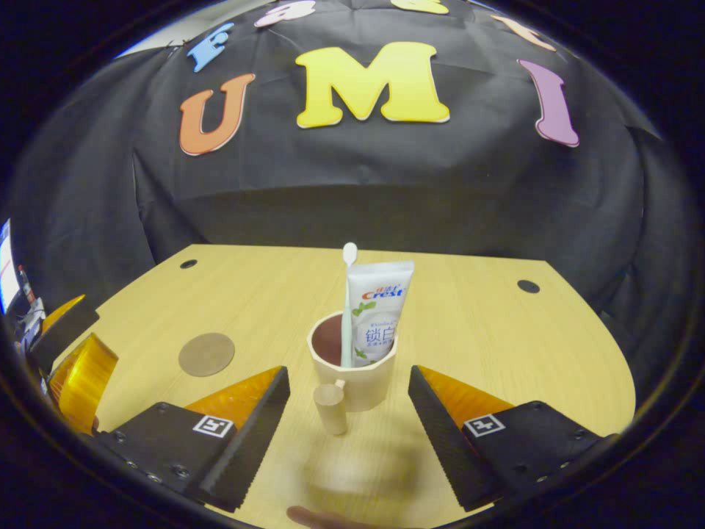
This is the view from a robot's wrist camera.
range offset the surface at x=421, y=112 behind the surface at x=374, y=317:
24.2 cm
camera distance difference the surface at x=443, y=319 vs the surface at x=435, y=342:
4.7 cm
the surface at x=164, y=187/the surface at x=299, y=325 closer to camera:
the surface at x=299, y=325
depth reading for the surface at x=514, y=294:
37.6 cm
